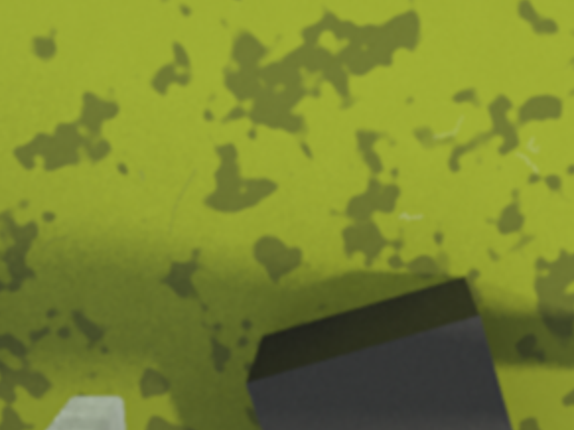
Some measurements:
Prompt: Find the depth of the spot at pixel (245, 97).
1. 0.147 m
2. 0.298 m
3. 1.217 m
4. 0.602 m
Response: 1.

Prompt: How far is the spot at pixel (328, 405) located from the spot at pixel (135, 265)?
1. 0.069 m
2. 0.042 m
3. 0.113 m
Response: 2.

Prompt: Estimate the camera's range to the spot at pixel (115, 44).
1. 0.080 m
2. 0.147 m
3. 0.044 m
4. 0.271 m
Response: 2.

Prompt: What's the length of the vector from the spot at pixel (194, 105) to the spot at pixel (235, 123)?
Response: 0.007 m

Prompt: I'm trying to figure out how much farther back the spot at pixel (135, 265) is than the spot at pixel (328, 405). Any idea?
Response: 0.021 m

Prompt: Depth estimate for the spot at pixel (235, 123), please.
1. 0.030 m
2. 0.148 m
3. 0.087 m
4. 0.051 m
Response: 2.

